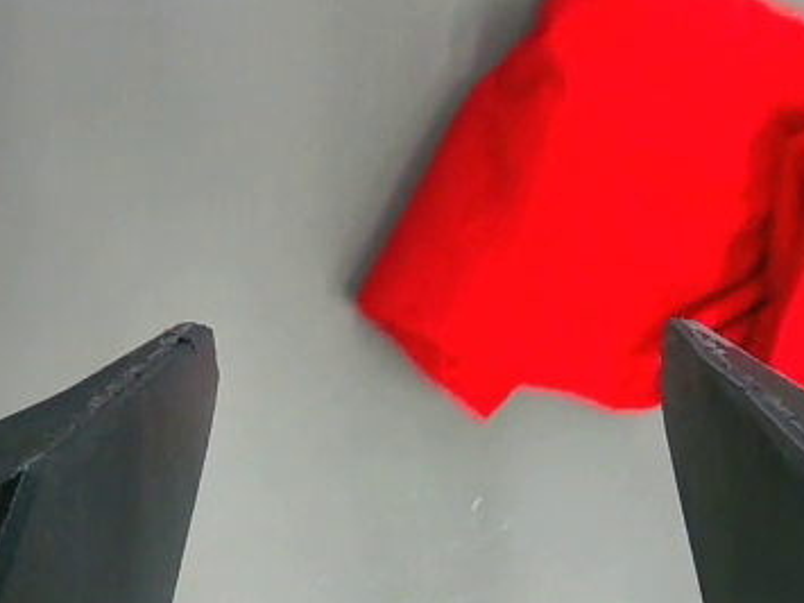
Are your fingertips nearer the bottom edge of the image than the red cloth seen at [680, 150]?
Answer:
yes
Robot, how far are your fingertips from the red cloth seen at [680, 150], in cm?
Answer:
around 29.0 centimetres
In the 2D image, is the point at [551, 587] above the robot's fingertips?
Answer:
no
